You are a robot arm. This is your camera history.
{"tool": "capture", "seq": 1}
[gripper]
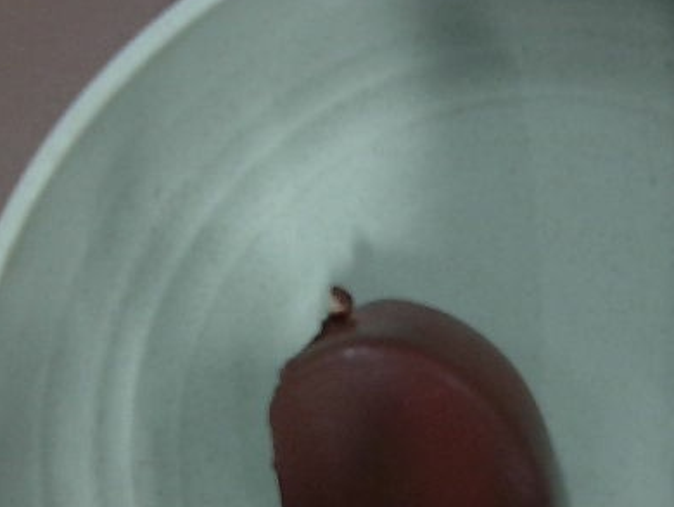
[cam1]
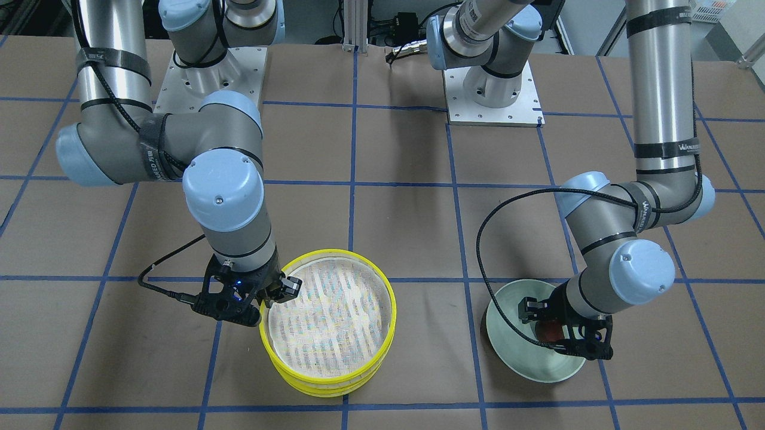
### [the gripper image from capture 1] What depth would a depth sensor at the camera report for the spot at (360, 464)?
That's 0.113 m.

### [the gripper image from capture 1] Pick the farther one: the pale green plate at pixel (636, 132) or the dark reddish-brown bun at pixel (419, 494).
The pale green plate is further away.

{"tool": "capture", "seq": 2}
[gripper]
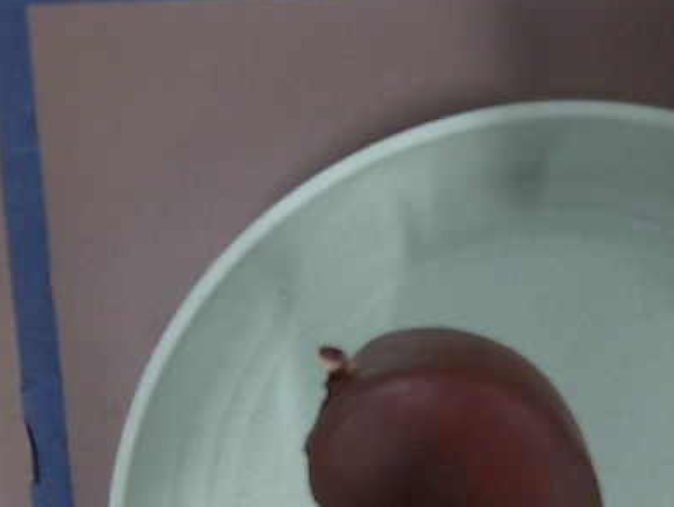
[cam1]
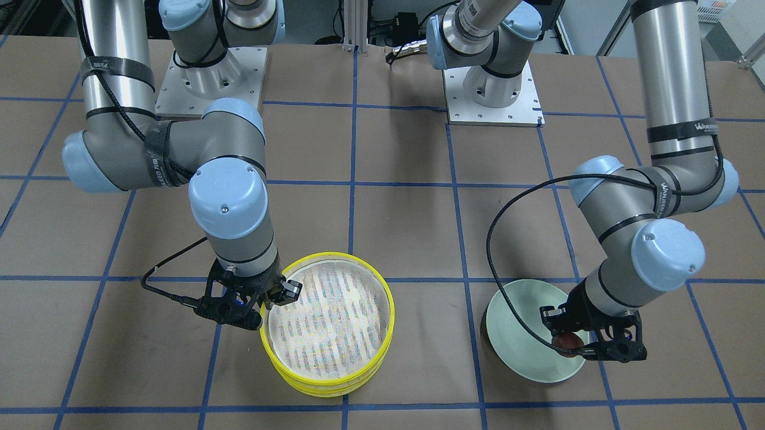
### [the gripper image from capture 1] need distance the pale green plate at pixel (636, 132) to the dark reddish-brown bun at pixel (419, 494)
It comes to 0.072 m.

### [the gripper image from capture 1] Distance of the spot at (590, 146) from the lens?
It's about 0.136 m away.

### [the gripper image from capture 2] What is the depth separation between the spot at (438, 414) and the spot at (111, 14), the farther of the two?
Close to 0.065 m.

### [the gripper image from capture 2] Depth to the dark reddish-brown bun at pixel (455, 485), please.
About 0.127 m from the camera.

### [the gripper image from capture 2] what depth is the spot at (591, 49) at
0.183 m or so.

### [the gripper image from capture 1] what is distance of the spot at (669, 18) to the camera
Estimated at 0.126 m.

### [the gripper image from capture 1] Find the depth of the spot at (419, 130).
0.137 m, roughly.

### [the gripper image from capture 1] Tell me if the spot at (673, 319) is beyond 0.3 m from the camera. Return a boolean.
false

